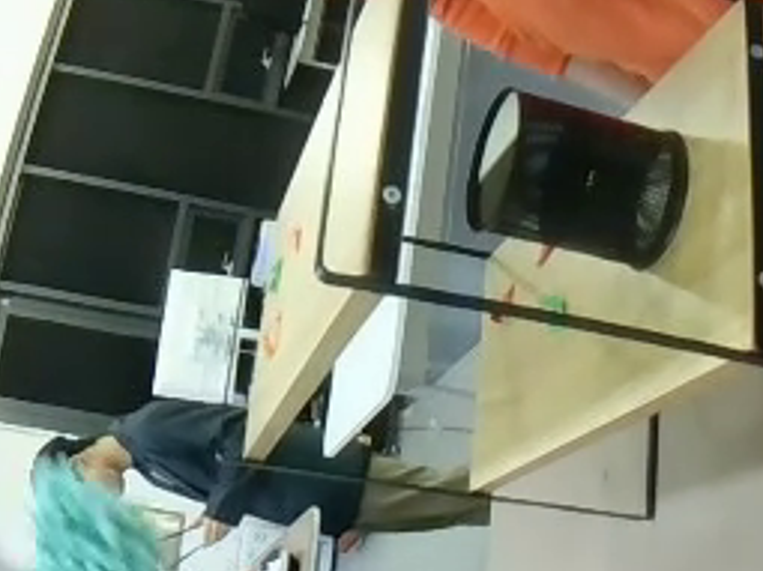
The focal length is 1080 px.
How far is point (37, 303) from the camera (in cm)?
546.5
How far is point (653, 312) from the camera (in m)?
0.58
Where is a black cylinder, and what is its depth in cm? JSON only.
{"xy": [570, 177], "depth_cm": 56.1}
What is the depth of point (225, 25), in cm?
601.2
